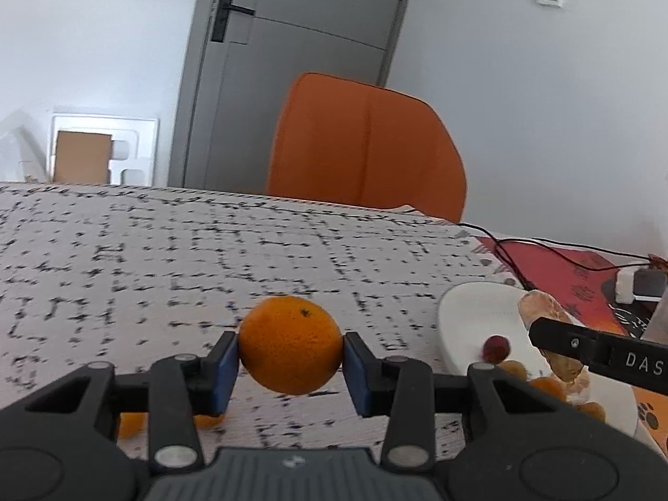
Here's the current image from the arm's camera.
Q1. Suppose the small red fruit near 496,348 gets towed away from the whole orange near 289,339. Which side of the small red fruit near 496,348 is at the back, right or left?
A: left
B: right
A1. A

Q2. Tap the small red fruit near 496,348 on its side nearest the whole orange near 289,339. Does it scoot right or left as the camera sees it?
A: right
B: left
A2. A

Q3. With pixel x increasing to the right, is the white plate near 478,310's x-coordinate minus the image centre's x positive or negative?
A: positive
B: negative
A3. A

Q4. Would the camera flash's light be weaker by the time it reached the small red fruit near 496,348 than at the whole orange near 289,339?
A: yes
B: no
A4. A

